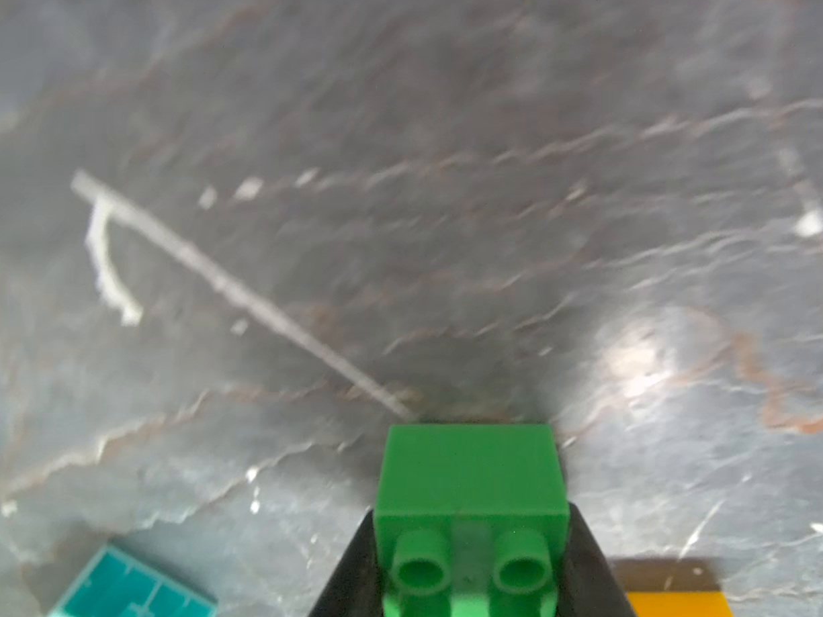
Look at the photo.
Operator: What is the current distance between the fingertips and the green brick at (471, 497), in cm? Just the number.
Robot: 2.7
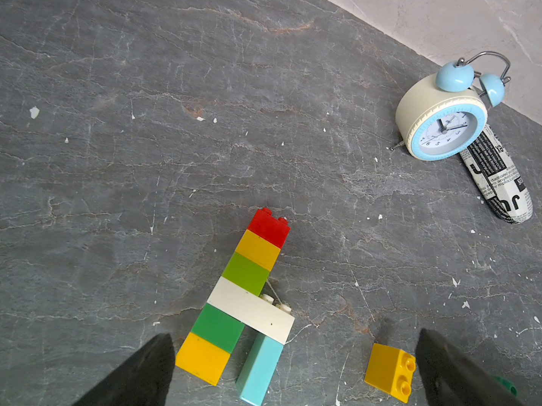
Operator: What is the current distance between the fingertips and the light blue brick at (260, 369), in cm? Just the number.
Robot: 10.1
